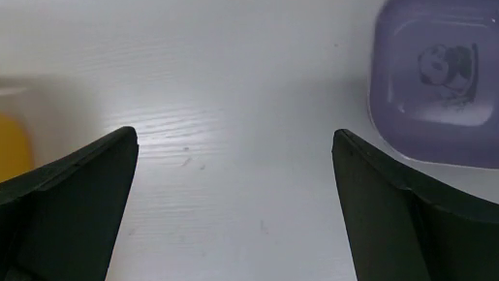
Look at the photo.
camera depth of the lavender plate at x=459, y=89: 31.1 cm.
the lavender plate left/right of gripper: Right.
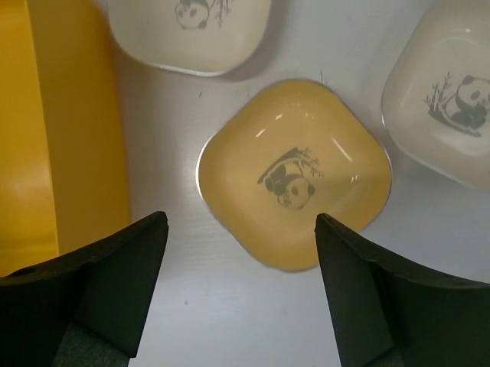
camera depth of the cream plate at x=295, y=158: 28.2 cm.
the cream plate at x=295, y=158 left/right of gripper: Right.
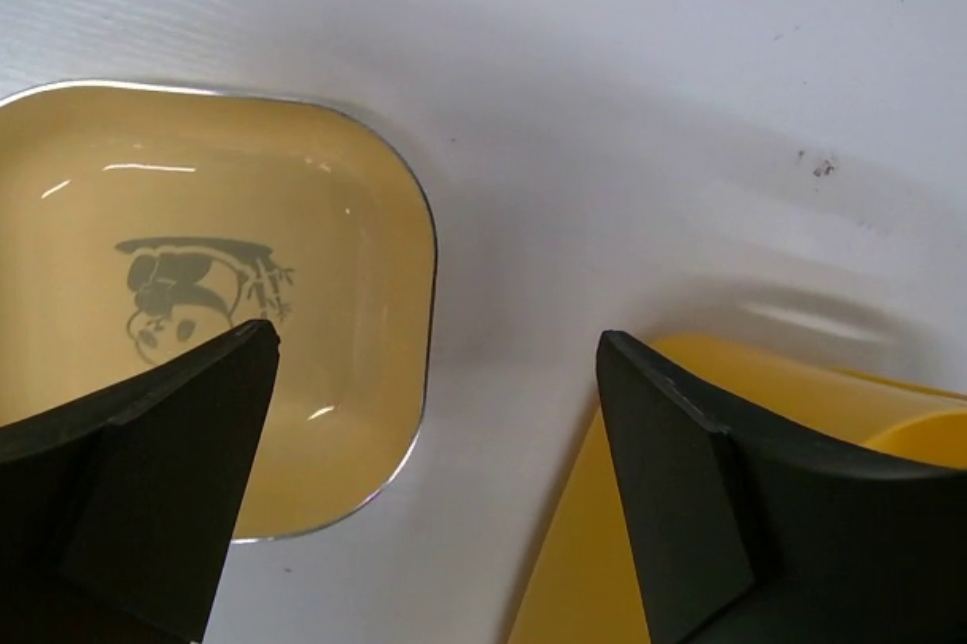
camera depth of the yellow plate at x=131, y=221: 20.5 cm.
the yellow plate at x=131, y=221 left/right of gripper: Left.
